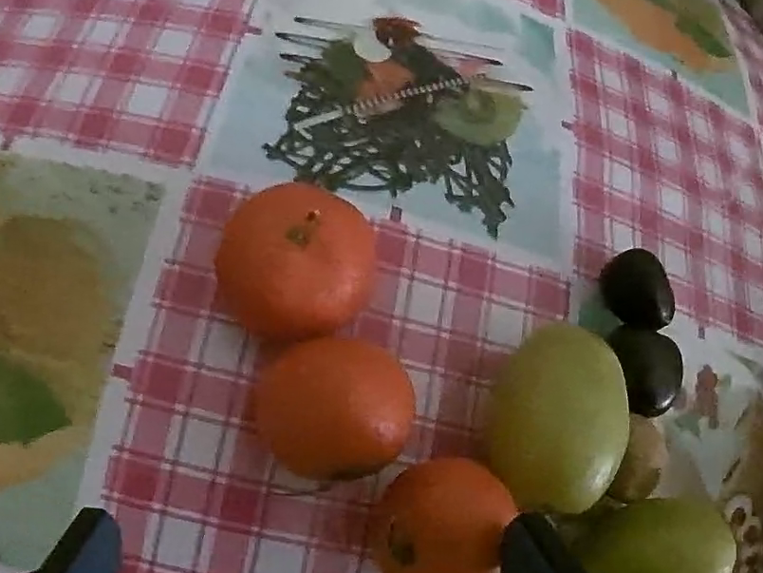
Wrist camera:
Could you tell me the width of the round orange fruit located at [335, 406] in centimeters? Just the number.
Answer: 3.6
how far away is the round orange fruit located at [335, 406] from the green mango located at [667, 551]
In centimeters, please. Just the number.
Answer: 9.8
